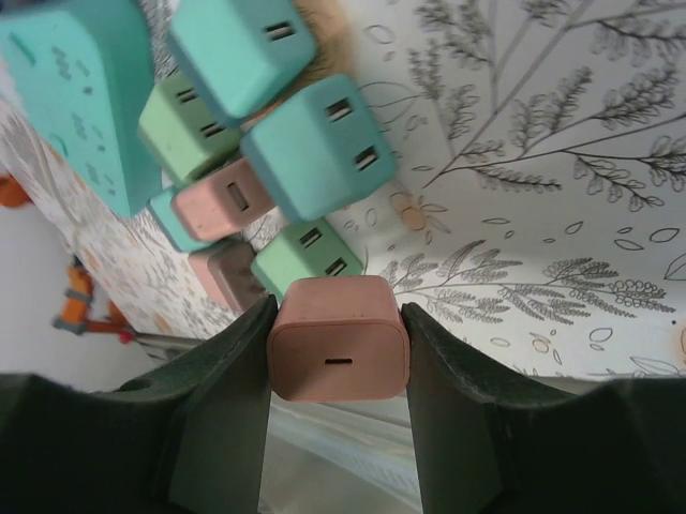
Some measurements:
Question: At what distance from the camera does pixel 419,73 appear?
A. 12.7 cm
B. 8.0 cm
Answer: A. 12.7 cm

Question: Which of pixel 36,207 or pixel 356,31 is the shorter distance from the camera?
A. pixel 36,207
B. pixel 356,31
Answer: B. pixel 356,31

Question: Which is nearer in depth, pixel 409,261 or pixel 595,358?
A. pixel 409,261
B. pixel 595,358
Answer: B. pixel 595,358

